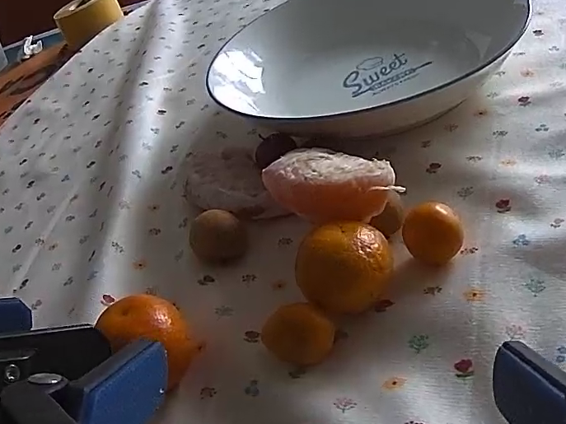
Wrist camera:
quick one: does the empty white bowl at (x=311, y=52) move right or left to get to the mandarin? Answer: Left.
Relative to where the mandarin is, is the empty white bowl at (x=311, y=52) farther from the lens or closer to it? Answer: Farther.
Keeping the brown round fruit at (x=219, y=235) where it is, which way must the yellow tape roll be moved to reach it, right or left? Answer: Right.
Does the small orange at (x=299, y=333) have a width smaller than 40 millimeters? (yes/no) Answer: Yes.
